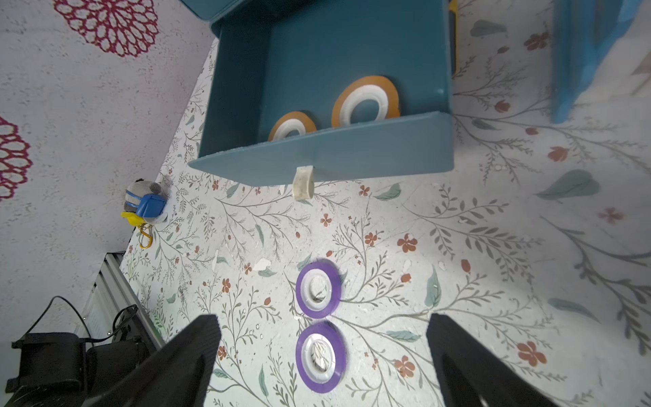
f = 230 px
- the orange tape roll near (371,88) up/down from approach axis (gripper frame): up: 0.081 m
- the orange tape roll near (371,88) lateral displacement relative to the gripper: right: 0.036 m
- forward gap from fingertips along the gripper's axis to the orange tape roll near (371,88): 0.130 m
